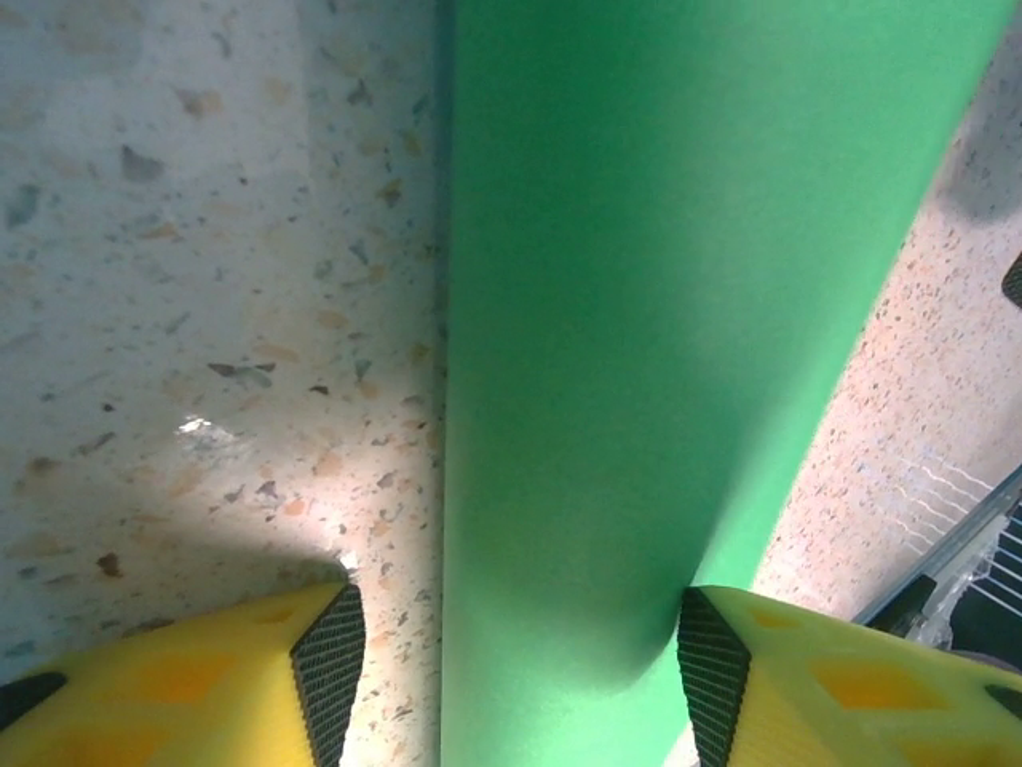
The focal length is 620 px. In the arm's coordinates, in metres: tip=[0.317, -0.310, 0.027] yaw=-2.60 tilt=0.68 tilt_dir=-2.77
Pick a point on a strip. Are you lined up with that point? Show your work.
Strip: pixel (671, 320)
Going straight down, the gripper lands at: (519, 611)
Error right in the picture ≈ 0.013 m
Error up in the picture ≈ 0.048 m
Picture right, in the arm's axes = (cos(yaw), sin(yaw)) = (cos(-2.60), sin(-2.60)) = (-0.857, -0.516)
Picture up, in the arm's axes = (-sin(yaw), cos(yaw)) = (0.516, -0.857)
Move = error right × picture right + error up × picture up = 0.013 × (-0.857, -0.516) + 0.048 × (0.516, -0.857) = (0.014, -0.048) m
Target = tip + move = (0.317, -0.310) + (0.014, -0.048) = (0.331, -0.358) m
Distance to move = √(0.014² + (-0.048)²) = 0.050 m
Lined up (within 0.02 m)? 0.050 ≥ 0.02, so no
